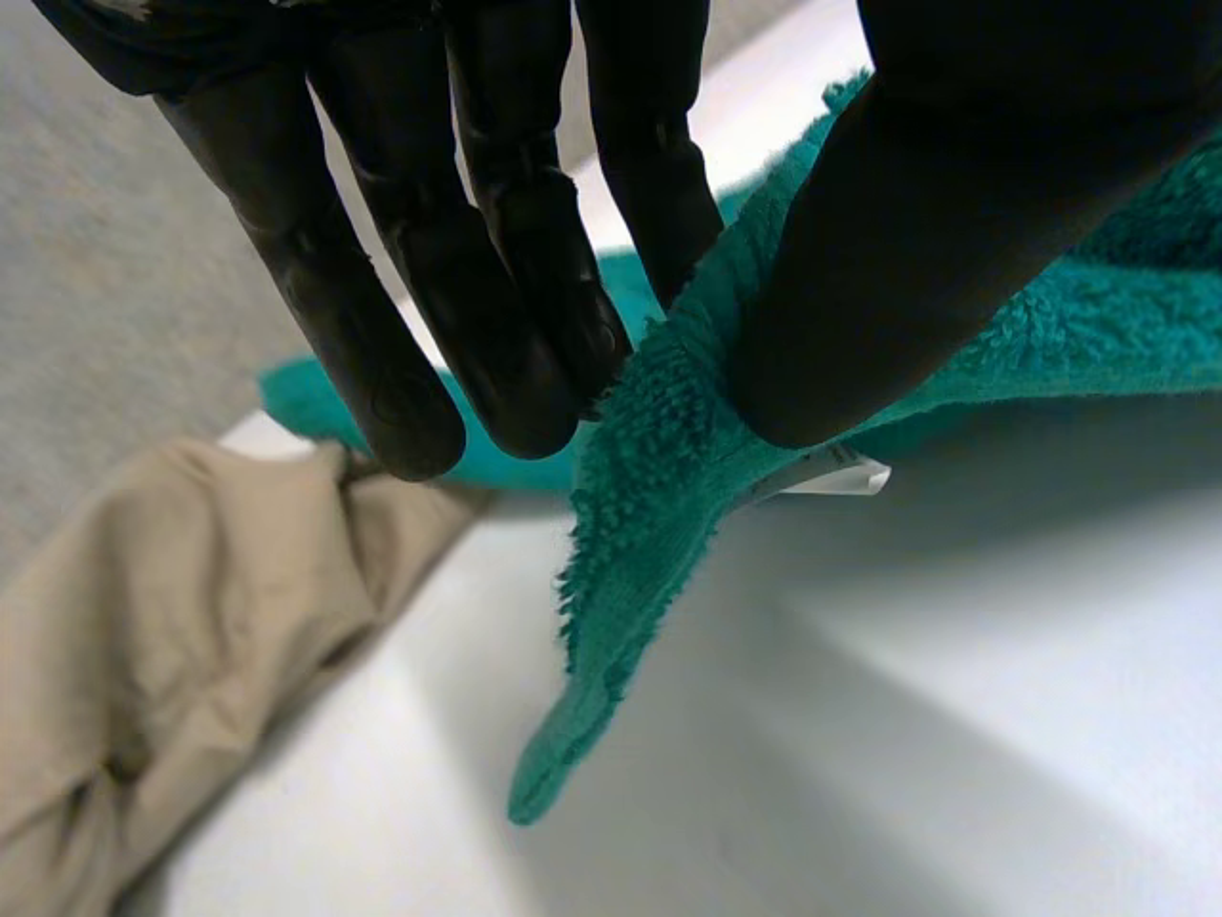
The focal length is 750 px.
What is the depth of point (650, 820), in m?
0.159
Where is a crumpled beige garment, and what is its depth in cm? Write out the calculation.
Pixel: (172, 650)
Edge pixels: (63, 527), (266, 725)
Apparent size = sqrt((266 - 63)**2 + (725 - 527)**2) = 284 px
True size ~ 8.8 cm
Depth = focal length * true size / apparent size = 750 * 8.8 / 284 = 23.2 cm
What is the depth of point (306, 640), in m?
0.236
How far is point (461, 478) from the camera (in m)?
0.289
